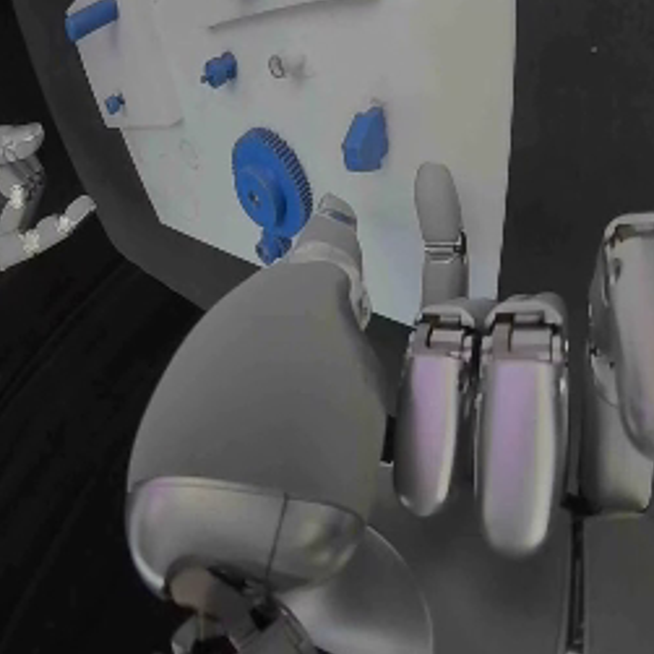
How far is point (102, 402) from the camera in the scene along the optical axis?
74.6 cm

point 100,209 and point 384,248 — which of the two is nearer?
point 384,248

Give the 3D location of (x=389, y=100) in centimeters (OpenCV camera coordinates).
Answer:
(2.6, -7.9, 13.8)

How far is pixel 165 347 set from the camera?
807 mm

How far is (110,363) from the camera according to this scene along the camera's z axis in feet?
2.666

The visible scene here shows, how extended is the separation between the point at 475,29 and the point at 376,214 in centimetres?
9.5

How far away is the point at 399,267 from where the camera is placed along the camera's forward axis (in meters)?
0.195

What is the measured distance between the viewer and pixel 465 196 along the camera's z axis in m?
0.145

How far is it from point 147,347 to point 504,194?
0.859 meters

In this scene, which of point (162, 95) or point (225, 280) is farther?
point (225, 280)

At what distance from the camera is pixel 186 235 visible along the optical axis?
0.365m

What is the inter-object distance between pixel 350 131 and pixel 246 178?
86 mm

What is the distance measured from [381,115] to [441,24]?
4.3 centimetres

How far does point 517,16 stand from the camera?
3.48 inches

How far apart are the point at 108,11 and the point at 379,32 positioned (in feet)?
0.666

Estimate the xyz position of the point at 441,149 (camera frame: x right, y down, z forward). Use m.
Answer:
(0.048, -0.061, 0.138)

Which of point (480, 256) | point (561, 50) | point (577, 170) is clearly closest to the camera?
point (561, 50)

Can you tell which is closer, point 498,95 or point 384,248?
point 498,95

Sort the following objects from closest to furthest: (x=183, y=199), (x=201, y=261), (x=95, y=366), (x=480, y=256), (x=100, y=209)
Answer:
1. (x=480, y=256)
2. (x=183, y=199)
3. (x=201, y=261)
4. (x=100, y=209)
5. (x=95, y=366)

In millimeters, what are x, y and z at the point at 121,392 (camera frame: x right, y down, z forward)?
(-474, 130, 752)

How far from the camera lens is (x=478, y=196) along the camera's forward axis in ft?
0.462

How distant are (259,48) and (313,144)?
5.2 centimetres

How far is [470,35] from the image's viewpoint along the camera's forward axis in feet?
0.333
